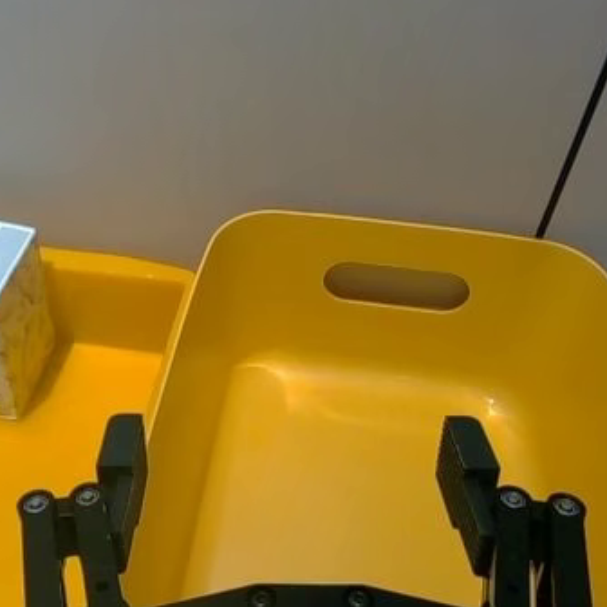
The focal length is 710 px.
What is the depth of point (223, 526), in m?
0.379
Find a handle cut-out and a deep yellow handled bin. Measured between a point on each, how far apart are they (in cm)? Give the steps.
Handle cut-out: at (362, 282), depth ≈ 40.6 cm
Deep yellow handled bin: at (329, 344), depth ≈ 43.4 cm
Gap across the image ≈ 4.0 cm
Depth gap = 43.4 - 40.6 = 2.8 cm
Distance = √(gap across the image² + depth gap²) = √(4.0² + 2.8²) = 4.9 cm
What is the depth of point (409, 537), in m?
0.380
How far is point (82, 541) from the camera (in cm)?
14.1
